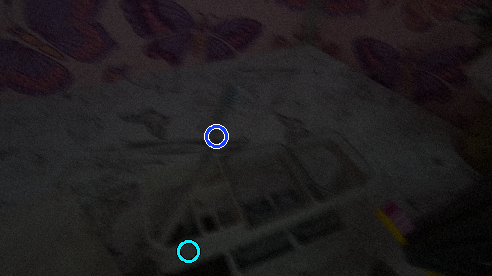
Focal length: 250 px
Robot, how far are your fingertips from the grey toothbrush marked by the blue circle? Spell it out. Six inches
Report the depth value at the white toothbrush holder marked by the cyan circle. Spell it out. Seven inches
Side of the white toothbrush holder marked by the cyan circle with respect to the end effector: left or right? Left
